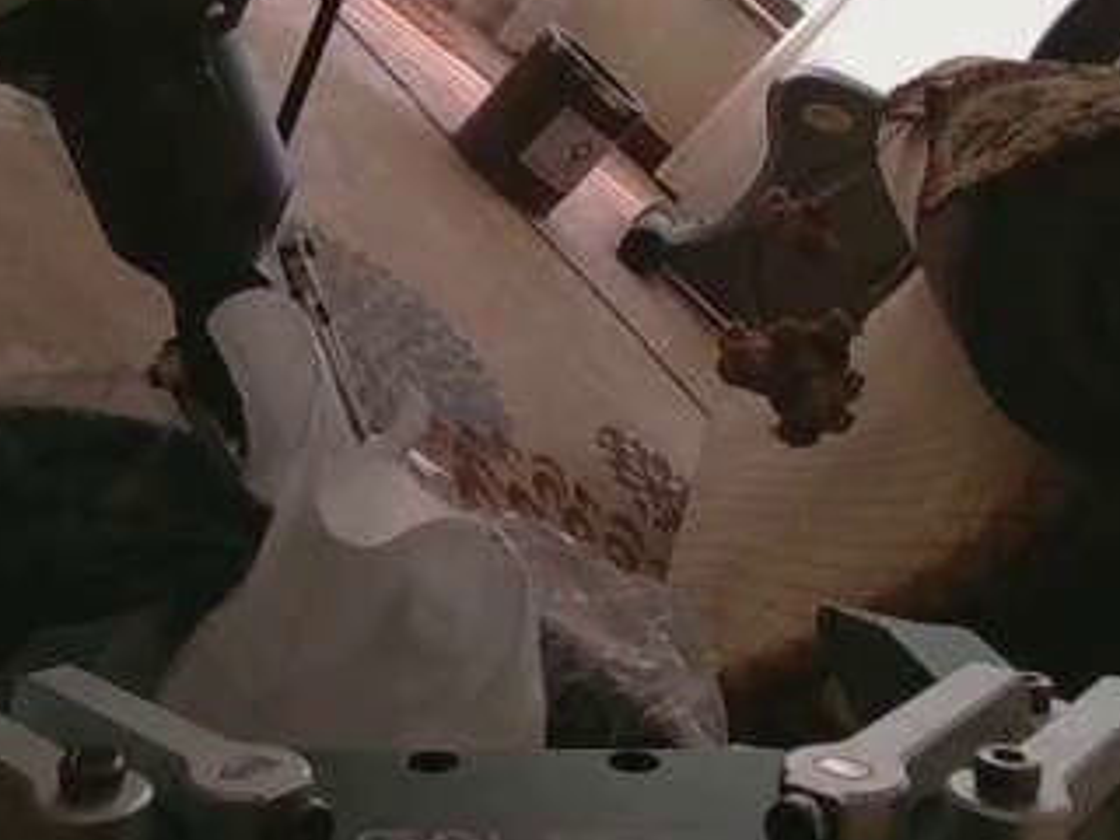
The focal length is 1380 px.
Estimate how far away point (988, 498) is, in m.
0.899
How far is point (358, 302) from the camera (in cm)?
154.7
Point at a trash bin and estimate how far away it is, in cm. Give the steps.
Position in the image: (554, 113)
Opposite edges: (490, 182), (601, 66)
Apparent size = sqrt((601 - 490)^2 + (182 - 66)^2) = 161 px
Physical size ≈ 27.1 cm
Depth = focal length * physical size / apparent size = 1380 * 27.1 / 161 = 232.3 cm
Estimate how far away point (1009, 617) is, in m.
0.869
